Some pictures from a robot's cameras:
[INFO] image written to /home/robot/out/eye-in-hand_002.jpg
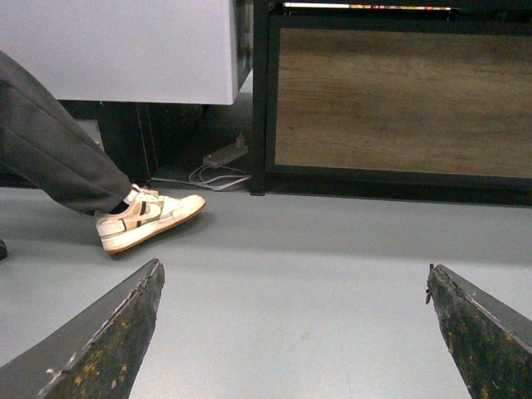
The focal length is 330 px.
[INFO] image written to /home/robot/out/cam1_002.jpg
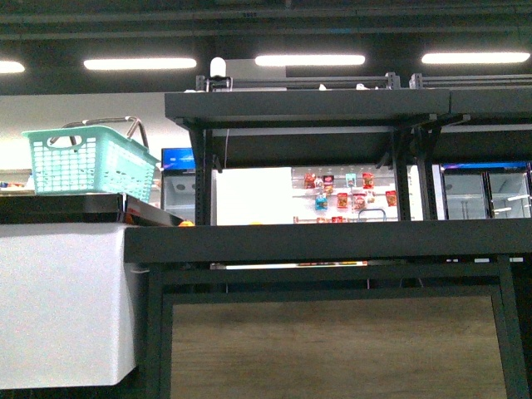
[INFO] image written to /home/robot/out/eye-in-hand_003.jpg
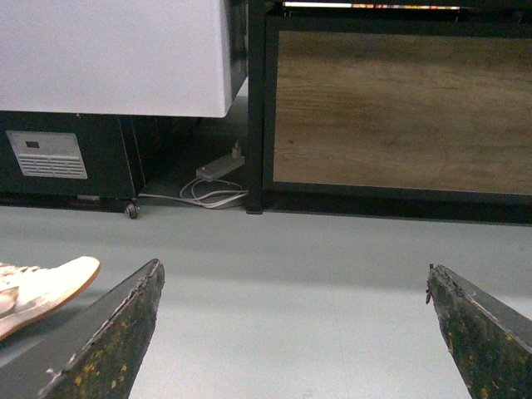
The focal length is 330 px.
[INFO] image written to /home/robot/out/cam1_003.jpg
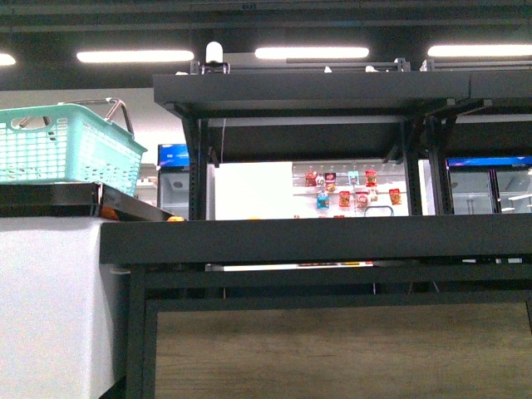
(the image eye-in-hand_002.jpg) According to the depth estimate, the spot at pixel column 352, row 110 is 0.916 m from the camera.
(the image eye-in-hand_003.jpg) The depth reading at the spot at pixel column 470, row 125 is 0.909 m.
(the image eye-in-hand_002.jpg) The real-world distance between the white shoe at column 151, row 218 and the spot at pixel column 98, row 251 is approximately 0.175 m.
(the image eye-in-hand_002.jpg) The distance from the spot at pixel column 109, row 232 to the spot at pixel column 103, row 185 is 0.123 m.
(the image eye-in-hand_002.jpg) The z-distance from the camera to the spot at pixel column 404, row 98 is 0.887 m.
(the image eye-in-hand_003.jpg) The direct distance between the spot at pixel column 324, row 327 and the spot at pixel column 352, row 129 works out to 0.541 m.
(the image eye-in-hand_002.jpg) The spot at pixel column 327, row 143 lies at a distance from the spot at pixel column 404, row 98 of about 0.235 m.
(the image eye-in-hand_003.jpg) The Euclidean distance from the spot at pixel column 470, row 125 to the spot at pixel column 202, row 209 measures 0.821 m.
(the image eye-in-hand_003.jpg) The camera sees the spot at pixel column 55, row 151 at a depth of 0.950 m.
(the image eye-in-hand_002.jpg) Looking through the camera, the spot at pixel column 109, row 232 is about 0.828 m away.
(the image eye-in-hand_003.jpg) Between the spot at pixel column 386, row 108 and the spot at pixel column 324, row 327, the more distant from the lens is the spot at pixel column 386, row 108.
